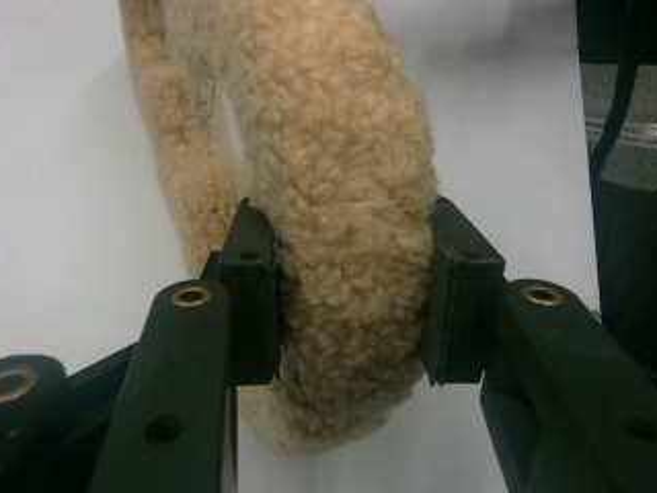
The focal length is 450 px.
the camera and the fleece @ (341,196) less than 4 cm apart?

nope

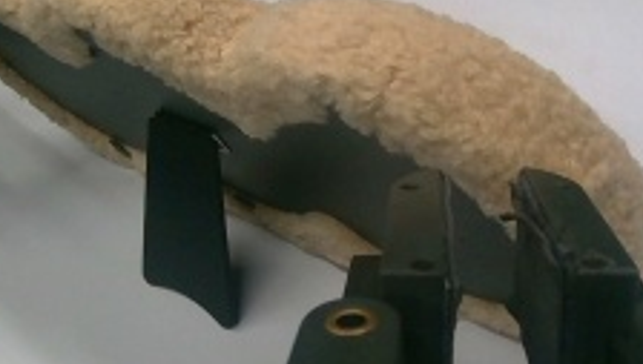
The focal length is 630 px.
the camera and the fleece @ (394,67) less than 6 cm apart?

nope

